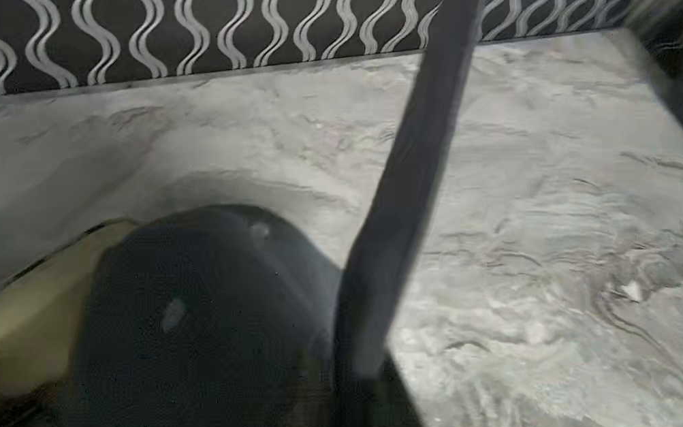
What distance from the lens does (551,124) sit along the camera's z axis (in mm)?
553

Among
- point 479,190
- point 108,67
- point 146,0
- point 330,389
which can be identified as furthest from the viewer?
point 479,190

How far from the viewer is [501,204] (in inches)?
19.01

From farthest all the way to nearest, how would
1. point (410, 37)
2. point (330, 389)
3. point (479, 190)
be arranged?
point (410, 37) > point (479, 190) > point (330, 389)

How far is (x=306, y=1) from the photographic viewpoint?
42.9cm

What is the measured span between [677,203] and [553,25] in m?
0.272

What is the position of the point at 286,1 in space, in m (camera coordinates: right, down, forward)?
(-0.055, -0.196, 0.421)

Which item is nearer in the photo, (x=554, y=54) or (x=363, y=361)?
(x=363, y=361)

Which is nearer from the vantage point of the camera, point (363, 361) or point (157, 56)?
point (363, 361)

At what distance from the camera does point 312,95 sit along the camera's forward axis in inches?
18.57

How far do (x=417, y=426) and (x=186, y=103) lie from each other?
0.407 meters

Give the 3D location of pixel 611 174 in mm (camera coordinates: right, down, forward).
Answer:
(321, -48, 544)

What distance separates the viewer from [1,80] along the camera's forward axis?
1.279ft

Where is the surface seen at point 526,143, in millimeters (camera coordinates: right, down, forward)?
(215, -80, 527)

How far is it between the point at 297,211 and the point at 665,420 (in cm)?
36.4

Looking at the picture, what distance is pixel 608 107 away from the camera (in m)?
0.595

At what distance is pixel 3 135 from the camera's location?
14.72 inches

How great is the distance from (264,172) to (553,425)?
0.312 meters

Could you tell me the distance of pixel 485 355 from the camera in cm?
41.8

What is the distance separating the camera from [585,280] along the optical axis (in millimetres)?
474

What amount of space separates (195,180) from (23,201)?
0.128 metres

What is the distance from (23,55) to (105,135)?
93 millimetres

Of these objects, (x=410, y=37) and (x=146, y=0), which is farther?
(x=410, y=37)
